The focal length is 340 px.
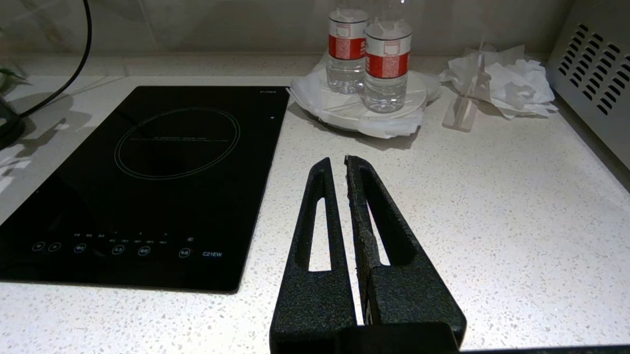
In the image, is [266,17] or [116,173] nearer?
[116,173]

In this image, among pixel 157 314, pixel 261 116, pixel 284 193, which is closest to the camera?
pixel 157 314

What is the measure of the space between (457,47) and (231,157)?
1.545ft

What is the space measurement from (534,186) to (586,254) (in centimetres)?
10.3

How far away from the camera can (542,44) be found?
0.62 meters

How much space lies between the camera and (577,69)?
505mm

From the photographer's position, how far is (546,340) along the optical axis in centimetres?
29.1

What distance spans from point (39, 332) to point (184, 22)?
543 millimetres

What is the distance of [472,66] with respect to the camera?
0.57 m

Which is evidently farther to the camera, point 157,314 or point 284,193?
point 284,193

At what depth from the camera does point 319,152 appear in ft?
1.61

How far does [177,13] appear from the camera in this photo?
0.63 m

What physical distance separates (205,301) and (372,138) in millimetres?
323

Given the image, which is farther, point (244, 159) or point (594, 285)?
point (244, 159)

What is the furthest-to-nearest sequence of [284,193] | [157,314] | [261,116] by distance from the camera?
[261,116] → [284,193] → [157,314]

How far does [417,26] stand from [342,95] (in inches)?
8.44

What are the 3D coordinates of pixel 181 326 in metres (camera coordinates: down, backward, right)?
(0.138, -0.310, -0.123)

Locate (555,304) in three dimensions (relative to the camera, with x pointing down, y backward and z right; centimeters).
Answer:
(12.1, -31.4, 22.6)

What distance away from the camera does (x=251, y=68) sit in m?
0.67

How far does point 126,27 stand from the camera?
64.9 cm

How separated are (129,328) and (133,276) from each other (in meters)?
0.05

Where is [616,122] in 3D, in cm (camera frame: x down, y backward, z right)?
(-7.0, -43.4, 39.1)

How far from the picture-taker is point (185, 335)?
30.5 cm
